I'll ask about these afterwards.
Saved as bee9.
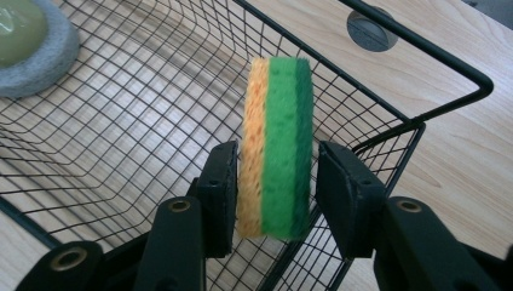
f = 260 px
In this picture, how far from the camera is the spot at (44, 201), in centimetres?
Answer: 18 centimeters
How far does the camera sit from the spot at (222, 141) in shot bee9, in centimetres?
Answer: 20 centimeters
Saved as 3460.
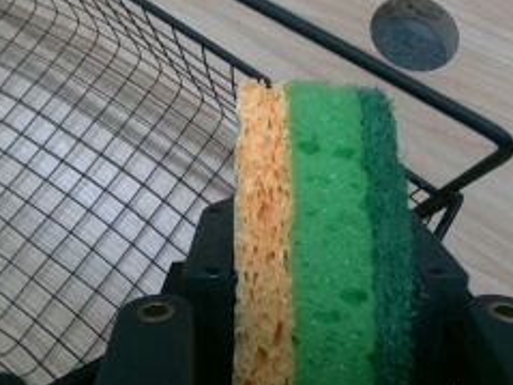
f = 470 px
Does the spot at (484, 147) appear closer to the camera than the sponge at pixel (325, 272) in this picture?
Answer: no
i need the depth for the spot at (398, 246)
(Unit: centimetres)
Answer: 7 centimeters
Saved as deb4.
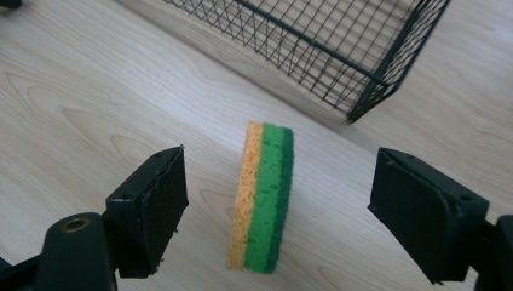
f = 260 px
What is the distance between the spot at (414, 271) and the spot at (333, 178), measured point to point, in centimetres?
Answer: 10 centimeters
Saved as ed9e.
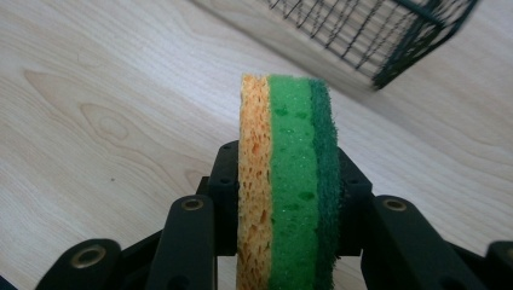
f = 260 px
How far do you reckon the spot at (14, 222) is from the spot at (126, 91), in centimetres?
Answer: 12 centimeters
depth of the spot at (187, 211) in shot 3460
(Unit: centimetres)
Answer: 22 centimeters
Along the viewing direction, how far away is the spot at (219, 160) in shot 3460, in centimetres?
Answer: 23 centimeters
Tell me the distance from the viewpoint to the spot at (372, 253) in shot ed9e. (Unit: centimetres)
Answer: 7 centimeters
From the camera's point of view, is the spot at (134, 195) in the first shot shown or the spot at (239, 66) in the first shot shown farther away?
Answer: the spot at (239, 66) in the first shot shown
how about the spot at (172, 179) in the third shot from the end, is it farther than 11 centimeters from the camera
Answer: yes
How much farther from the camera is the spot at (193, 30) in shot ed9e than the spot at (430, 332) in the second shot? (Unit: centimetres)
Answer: 12 centimeters
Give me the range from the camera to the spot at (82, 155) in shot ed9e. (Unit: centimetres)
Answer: 19 centimeters
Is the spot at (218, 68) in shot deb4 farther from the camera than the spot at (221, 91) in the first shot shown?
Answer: yes
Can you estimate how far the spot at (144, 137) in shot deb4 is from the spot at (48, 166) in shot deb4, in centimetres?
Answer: 9 centimeters
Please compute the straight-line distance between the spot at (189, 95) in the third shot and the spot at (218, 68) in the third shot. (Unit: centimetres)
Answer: 4 centimeters
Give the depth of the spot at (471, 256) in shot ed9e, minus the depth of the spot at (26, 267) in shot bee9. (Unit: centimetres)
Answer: -11 centimeters
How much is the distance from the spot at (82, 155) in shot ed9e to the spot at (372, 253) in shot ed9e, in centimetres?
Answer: 20 centimeters
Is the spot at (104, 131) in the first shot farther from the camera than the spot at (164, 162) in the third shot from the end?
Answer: no
